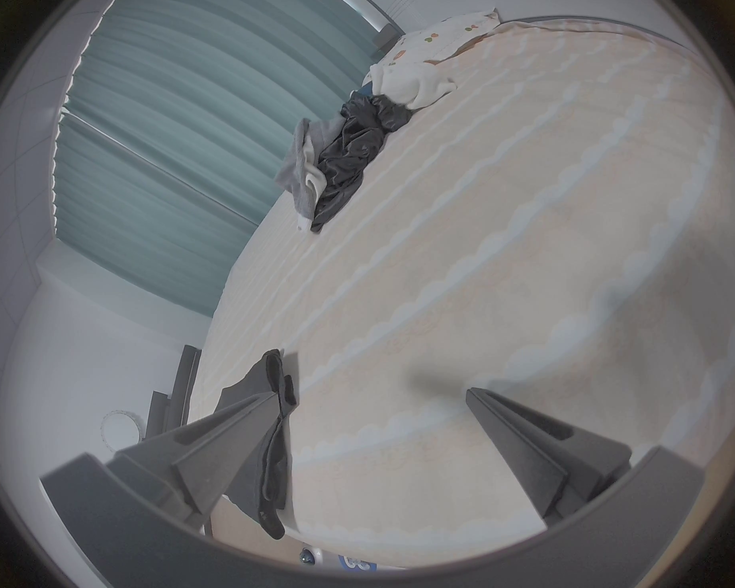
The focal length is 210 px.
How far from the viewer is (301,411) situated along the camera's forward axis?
0.199m

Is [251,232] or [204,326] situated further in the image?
[204,326]

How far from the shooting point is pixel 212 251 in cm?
168.4

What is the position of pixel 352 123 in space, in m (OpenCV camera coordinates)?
(-0.028, -0.319, 0.317)

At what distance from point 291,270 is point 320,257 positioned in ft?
0.346

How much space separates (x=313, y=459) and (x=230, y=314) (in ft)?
2.481

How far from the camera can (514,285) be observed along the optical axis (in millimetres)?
109

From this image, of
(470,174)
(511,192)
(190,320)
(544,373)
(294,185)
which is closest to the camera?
(544,373)

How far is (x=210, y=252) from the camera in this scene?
1.684 meters

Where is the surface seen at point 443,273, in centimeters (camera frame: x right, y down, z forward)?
(5.7, -1.5, 14.9)

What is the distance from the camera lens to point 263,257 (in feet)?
2.187

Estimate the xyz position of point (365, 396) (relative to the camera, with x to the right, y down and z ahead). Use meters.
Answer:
(-0.001, 0.081, 0.153)

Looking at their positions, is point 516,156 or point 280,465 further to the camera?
point 280,465

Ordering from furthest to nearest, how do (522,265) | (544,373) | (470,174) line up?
(470,174) > (522,265) > (544,373)

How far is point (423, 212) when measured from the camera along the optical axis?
19.2cm

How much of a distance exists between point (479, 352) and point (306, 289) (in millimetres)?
252

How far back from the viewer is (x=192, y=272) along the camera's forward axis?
1.778 metres

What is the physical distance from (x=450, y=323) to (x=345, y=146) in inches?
14.73

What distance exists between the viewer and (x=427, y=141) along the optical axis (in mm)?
242

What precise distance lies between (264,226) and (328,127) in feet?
2.928

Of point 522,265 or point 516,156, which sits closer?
point 522,265

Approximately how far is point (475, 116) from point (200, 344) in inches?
118.46

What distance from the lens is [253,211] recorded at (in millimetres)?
1529
